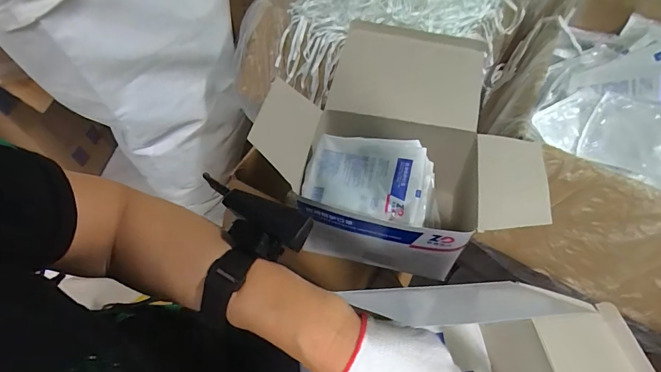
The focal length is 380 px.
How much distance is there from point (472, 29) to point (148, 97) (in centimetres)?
70.6

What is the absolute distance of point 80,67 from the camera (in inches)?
28.50

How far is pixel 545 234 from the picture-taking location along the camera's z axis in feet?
2.10

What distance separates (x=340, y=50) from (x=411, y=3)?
0.16m

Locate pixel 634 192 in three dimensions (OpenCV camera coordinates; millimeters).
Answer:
(453, 9, 576)

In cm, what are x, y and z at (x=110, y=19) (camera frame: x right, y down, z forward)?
(-41.8, -31.6, 71.4)

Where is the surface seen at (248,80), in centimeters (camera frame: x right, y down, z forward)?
(-18.4, -23.6, 84.3)

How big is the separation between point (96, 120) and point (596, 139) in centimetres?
104.9

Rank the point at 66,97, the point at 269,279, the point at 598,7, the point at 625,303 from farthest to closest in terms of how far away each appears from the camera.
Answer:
the point at 598,7 > the point at 66,97 > the point at 625,303 > the point at 269,279

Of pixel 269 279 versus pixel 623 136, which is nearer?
pixel 269 279

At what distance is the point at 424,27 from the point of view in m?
0.74

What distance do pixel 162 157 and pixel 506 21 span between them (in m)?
0.87

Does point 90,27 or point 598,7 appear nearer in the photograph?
point 90,27

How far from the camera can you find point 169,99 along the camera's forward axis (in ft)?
2.82

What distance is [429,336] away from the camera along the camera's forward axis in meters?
0.28

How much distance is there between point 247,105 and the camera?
95.2 centimetres

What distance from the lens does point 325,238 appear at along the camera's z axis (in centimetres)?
63.4

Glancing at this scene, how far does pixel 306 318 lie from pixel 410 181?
34.0 cm

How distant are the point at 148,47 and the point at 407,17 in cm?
52.9

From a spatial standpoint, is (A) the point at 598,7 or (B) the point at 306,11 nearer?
(B) the point at 306,11

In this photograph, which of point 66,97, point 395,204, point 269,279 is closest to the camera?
point 269,279

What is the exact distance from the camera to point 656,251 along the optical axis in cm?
58.1

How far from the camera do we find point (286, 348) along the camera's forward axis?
26.8cm
